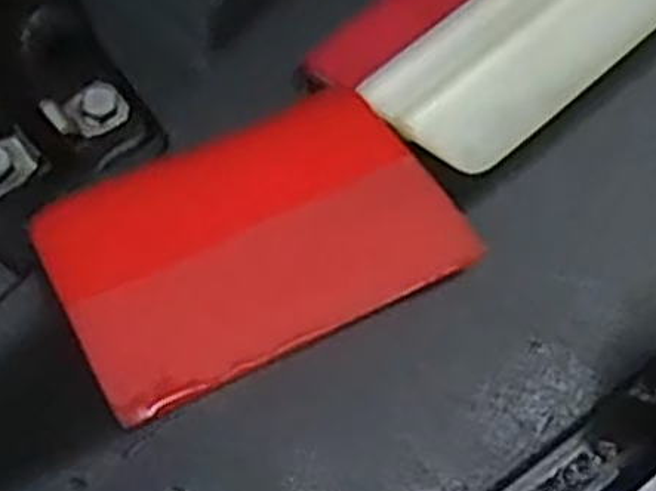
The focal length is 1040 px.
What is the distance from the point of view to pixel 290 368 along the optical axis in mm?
258

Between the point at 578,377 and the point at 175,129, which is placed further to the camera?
the point at 175,129

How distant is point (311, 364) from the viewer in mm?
259

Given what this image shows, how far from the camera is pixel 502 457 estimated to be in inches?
10.15

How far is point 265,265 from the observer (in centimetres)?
27.4

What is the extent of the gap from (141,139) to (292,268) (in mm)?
70

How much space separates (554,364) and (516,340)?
12 millimetres

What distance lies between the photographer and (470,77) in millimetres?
303

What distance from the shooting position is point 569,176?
0.955 feet

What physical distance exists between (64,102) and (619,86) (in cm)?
16.5

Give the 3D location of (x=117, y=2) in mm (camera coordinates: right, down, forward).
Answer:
(-65, -75, 319)

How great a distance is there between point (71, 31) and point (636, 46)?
17.2 centimetres

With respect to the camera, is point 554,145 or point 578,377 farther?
point 554,145

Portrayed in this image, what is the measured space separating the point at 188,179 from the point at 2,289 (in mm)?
60

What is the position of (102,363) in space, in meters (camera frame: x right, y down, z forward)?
(-0.055, 0.029, 0.253)

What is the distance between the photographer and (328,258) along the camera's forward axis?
0.274 meters

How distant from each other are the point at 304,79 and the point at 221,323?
3.57 inches

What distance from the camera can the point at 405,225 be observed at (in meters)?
0.275

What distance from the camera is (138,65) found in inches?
12.26

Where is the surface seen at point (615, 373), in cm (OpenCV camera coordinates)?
(7.5, 3.3, 27.0)

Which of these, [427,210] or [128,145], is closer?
[427,210]
